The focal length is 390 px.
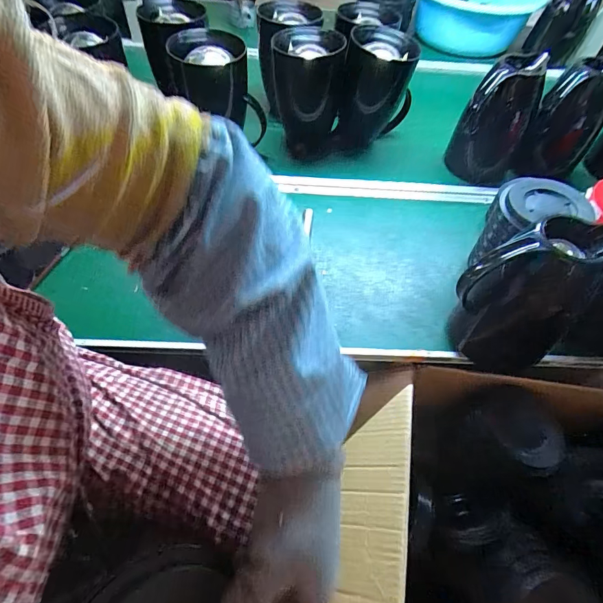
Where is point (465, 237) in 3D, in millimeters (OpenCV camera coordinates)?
(291, -114, 685)

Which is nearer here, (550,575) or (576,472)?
(550,575)

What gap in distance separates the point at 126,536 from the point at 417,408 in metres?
0.424

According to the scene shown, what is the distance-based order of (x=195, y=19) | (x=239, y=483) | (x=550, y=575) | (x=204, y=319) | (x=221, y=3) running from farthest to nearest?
(x=221, y=3) > (x=195, y=19) > (x=550, y=575) > (x=239, y=483) > (x=204, y=319)

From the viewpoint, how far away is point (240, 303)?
0.240 m

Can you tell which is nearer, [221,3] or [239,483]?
[239,483]

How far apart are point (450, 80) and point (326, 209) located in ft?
2.049

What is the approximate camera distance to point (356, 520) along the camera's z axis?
1.558 ft

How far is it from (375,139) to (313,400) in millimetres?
745

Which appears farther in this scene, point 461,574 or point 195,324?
point 461,574

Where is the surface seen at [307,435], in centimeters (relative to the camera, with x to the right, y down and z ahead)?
(0.4, 8.5, 24.3)

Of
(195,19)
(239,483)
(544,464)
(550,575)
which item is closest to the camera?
(239,483)

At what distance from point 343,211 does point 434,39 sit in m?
0.719

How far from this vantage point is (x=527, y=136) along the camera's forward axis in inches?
29.73

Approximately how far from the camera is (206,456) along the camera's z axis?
0.345 m

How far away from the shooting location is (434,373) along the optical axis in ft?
1.858

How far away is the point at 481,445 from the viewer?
536mm

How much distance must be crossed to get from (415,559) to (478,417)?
0.206m

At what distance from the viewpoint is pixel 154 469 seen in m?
0.329

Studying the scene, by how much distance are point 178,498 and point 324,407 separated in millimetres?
168

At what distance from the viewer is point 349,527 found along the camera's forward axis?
1.552 ft

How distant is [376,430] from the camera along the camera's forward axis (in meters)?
0.535

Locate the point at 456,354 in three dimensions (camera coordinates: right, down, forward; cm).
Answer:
(21.7, 7.4, 54.1)
